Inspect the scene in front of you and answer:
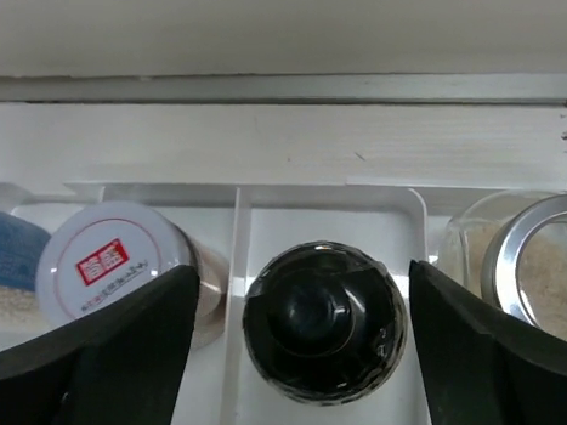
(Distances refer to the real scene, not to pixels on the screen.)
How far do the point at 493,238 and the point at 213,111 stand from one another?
0.208 m

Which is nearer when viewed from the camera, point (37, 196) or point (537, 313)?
point (537, 313)

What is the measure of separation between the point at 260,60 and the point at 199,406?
0.723 feet

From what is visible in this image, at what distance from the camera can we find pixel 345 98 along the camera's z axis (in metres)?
0.328

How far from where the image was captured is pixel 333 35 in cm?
29.7

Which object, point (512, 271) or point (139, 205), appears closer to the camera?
point (512, 271)

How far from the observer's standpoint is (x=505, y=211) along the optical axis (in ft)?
0.669

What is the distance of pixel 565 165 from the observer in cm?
28.4

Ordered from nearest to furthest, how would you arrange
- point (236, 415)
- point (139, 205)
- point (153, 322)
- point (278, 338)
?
point (153, 322) → point (278, 338) → point (139, 205) → point (236, 415)

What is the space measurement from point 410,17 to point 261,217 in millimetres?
148

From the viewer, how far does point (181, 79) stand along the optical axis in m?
0.349

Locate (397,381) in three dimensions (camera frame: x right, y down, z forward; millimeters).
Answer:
(62, 92, 257)

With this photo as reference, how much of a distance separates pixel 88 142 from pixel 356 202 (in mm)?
185

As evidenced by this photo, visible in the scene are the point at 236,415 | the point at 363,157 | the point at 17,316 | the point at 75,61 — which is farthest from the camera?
the point at 75,61

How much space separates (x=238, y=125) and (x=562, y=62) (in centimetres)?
22.1

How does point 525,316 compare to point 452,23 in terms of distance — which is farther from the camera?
point 452,23

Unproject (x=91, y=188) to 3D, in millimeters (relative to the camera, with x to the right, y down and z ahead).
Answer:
(-112, -14, 289)

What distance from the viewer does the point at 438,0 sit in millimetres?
261

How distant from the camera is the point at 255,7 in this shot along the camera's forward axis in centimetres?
27.9

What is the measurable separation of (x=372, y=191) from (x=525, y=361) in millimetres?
194

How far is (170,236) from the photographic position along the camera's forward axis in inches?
7.85

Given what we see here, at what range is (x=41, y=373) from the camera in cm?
7.3

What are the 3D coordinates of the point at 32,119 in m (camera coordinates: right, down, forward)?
(-0.173, -0.064, 0.342)
